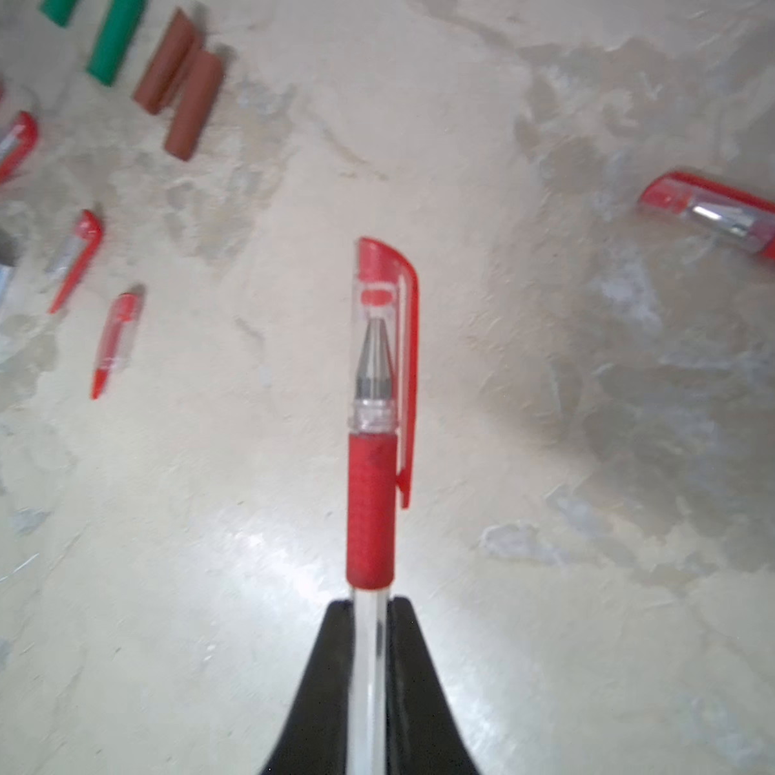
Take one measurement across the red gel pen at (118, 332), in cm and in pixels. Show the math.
Physical span ≈ 5.1 cm
Endpoints: (102, 393), (129, 292)
Span in pixels = sqrt((129 - 102)^2 + (393 - 292)^2) = 105 px
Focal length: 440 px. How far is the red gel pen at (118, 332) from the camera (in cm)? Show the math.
Depth = focal length * physical span / span in pixels = 440 * 5.1 / 105 = 21.4 cm
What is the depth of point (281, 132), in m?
0.189
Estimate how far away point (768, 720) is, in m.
0.135
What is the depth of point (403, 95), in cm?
17.2
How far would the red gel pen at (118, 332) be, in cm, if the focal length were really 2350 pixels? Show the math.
Depth = focal length * physical span / span in pixels = 2350 * 5.1 / 105 = 114.1 cm
